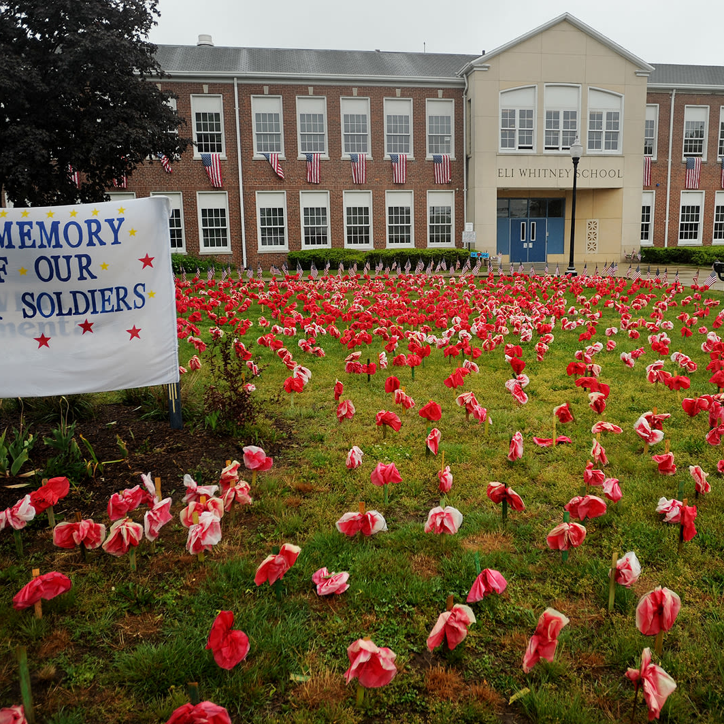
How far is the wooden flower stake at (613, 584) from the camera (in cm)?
260.2
